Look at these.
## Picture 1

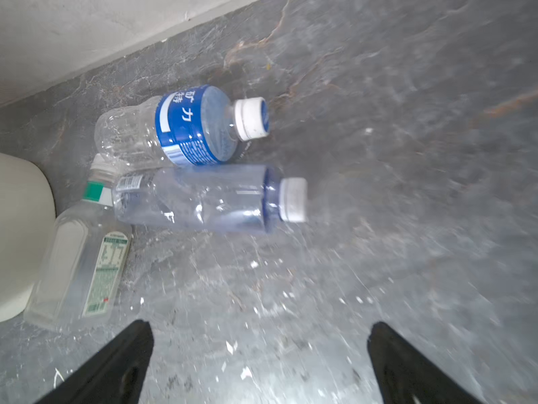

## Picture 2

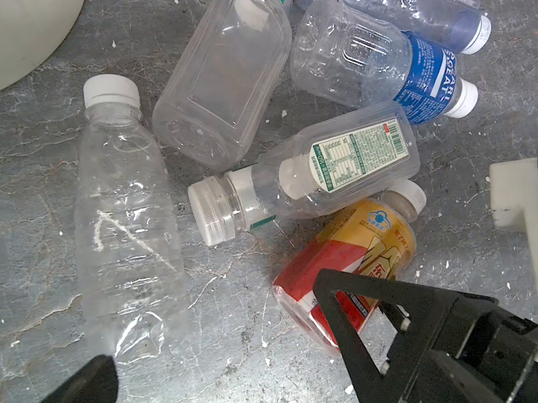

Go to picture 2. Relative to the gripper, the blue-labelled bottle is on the right.
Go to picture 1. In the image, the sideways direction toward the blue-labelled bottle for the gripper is left.
